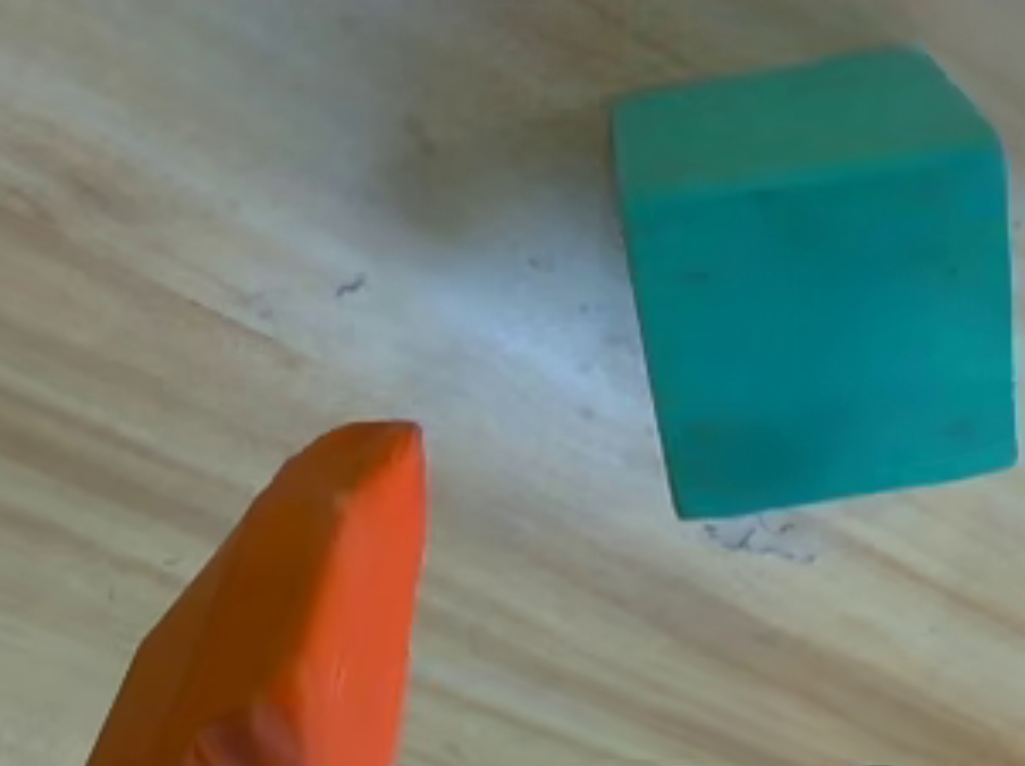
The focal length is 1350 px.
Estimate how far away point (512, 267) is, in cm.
18.1
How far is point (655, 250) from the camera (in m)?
0.138
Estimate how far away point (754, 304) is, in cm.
14.2
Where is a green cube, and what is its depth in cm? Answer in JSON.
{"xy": [815, 209], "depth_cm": 13.8}
